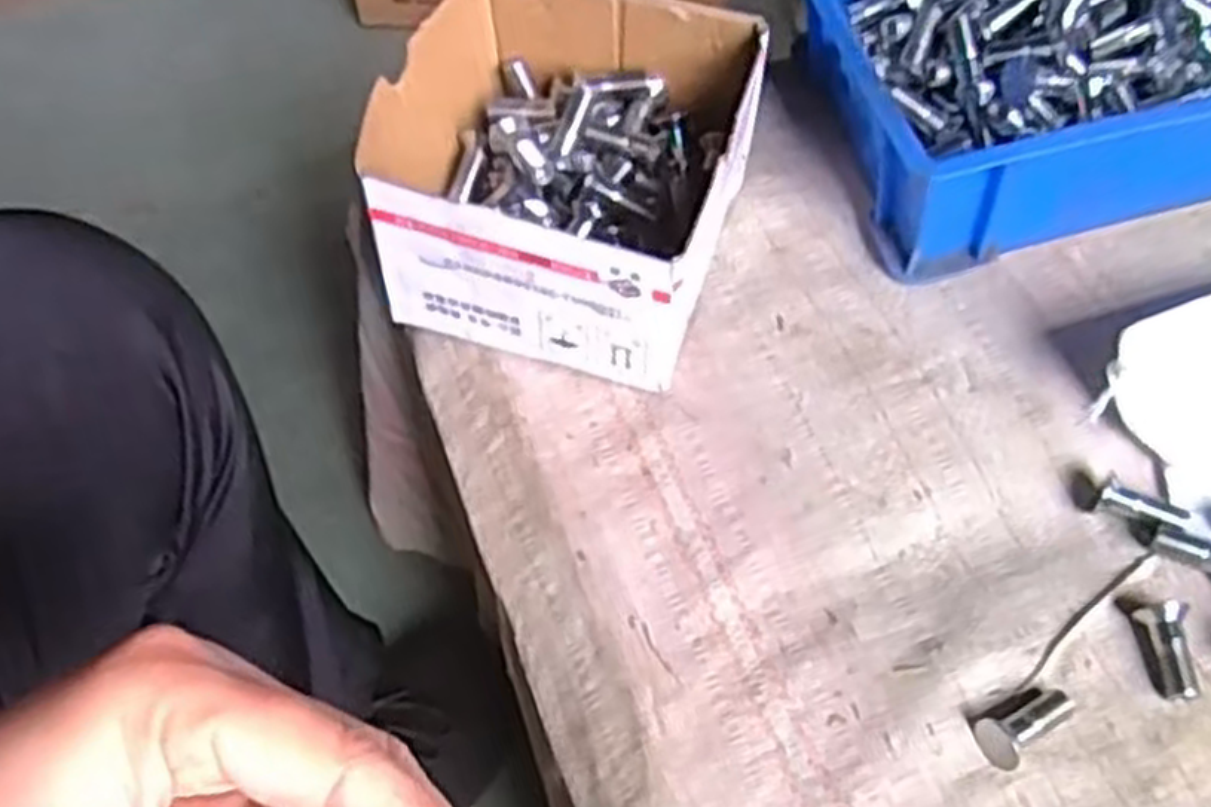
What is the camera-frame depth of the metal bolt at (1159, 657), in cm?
42.2
